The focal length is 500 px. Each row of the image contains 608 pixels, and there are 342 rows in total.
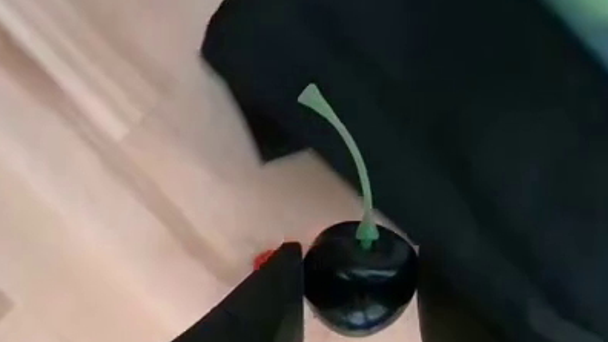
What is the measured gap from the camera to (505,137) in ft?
0.659

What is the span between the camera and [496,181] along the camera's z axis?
20.2 cm

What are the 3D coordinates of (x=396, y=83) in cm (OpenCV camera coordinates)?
(3.7, -3.4, 19.6)

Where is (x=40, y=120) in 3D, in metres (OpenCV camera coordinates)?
(-0.120, -0.023, 0.230)

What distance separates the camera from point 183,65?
0.728 ft

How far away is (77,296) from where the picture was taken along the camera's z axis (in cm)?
24.0

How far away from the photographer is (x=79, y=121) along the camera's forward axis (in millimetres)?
229

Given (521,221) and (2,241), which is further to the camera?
(2,241)

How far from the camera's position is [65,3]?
0.730ft

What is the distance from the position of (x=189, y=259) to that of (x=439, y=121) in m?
0.129

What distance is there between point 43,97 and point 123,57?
42 mm

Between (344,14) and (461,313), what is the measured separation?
5.57 inches

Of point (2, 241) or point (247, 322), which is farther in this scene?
point (2, 241)

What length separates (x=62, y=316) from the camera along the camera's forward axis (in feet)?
0.793

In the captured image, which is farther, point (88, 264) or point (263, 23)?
point (88, 264)

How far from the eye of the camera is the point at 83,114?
22.8 cm
